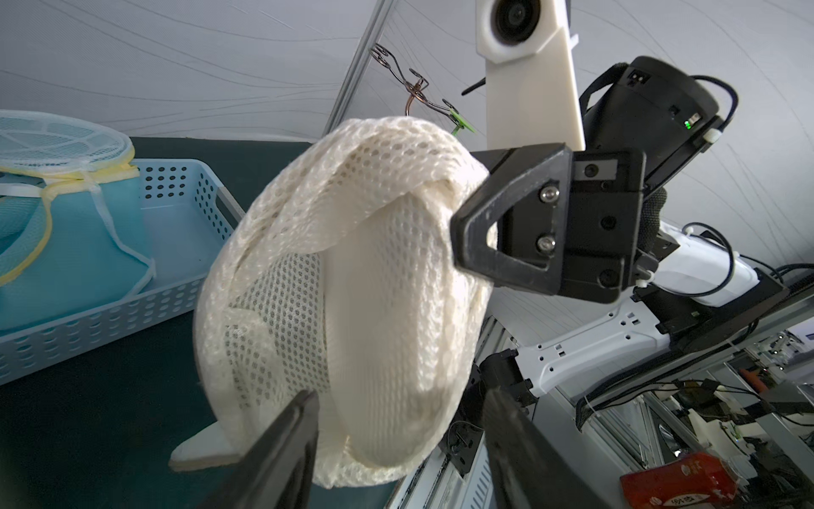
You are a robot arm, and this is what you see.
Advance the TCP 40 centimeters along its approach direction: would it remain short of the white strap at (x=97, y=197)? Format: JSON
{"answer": false}
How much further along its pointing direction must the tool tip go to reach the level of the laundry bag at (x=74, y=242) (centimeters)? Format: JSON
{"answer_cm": 21.6}
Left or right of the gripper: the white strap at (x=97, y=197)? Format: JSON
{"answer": "left"}
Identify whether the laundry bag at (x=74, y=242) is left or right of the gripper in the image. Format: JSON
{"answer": "left"}
